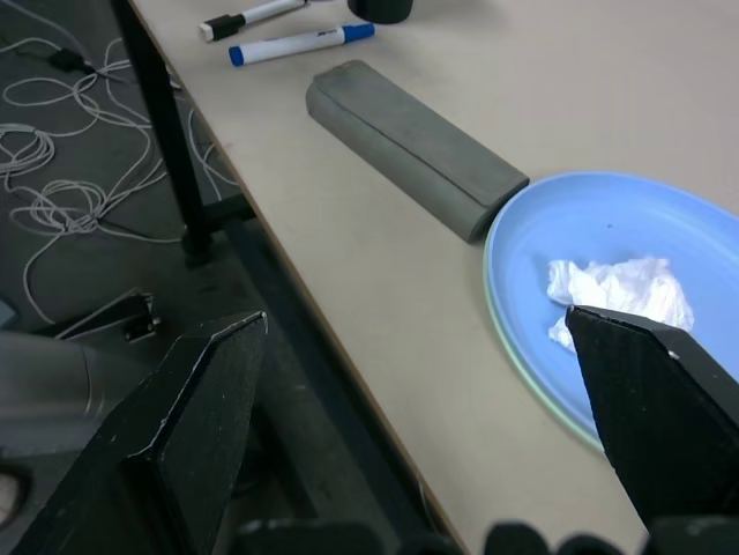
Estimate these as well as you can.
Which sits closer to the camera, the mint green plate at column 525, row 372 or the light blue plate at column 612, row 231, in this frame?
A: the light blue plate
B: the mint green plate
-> B
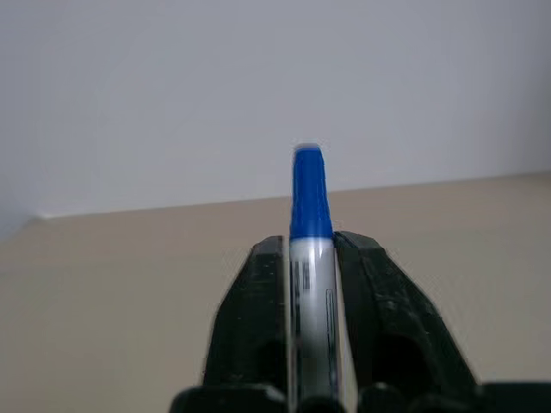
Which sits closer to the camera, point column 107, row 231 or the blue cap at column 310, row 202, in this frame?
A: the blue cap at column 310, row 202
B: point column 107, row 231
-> A
